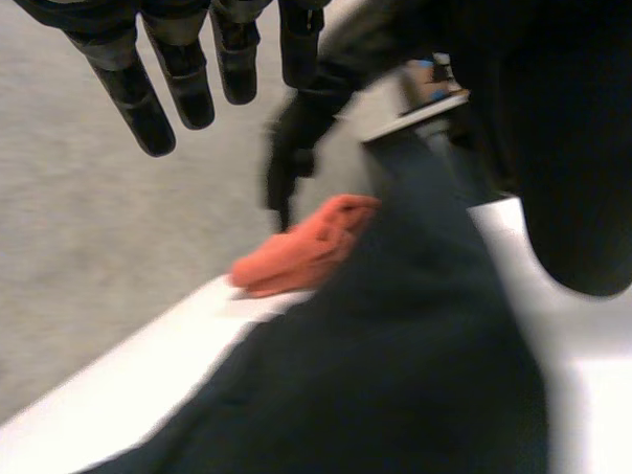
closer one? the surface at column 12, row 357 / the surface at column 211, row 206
the surface at column 12, row 357

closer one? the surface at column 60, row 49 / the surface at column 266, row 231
the surface at column 60, row 49

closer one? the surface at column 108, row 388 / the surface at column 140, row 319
the surface at column 108, row 388

